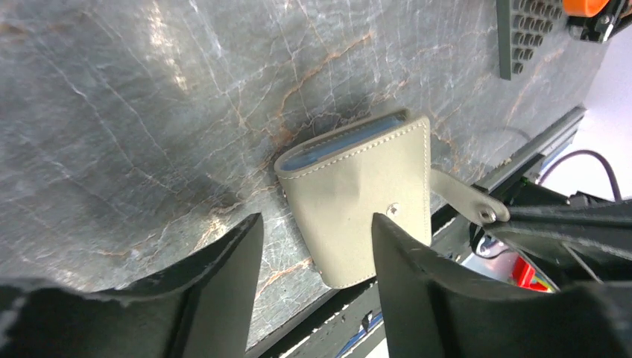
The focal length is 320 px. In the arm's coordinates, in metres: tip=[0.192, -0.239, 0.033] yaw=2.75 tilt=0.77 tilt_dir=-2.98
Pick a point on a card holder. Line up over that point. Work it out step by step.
Card holder: at (354, 174)
Going straight down, the gripper lands at: (303, 210)
Error right in the image ≈ 0.022 m
Error up in the image ≈ 0.017 m
Image right, in the arm's axes = (cos(yaw), sin(yaw)) = (cos(2.75), sin(2.75)) = (-0.924, 0.382)
Image up, in the arm's axes = (-sin(yaw), cos(yaw)) = (-0.382, -0.924)
Move = error right · image right + error up · image up = 0.022 · (-0.924, 0.382) + 0.017 · (-0.382, -0.924) = (-0.027, -0.007) m
Goal = tip + move = (0.192, -0.239) + (-0.027, -0.007) = (0.165, -0.246) m
Length of the move = √((-0.027)² + (-0.007)²) = 0.028 m
Already lined up (within 0.02 m)? 0.028 ≥ 0.02, so no
